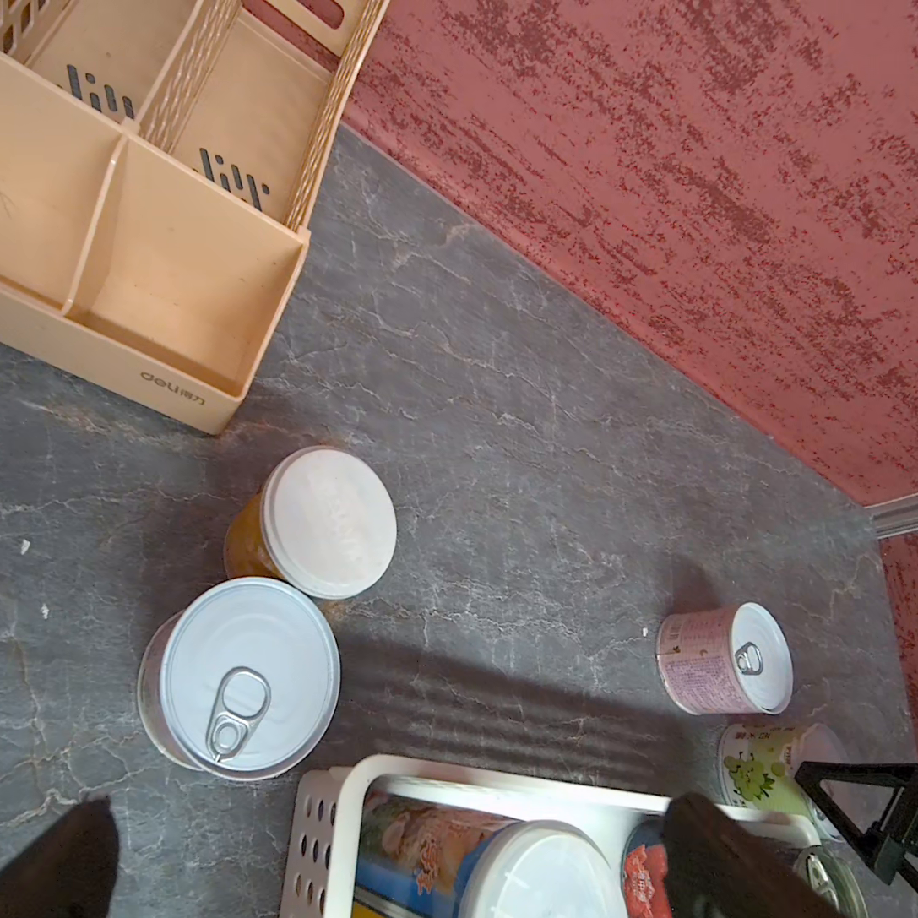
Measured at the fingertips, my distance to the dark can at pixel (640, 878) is 35.5cm.
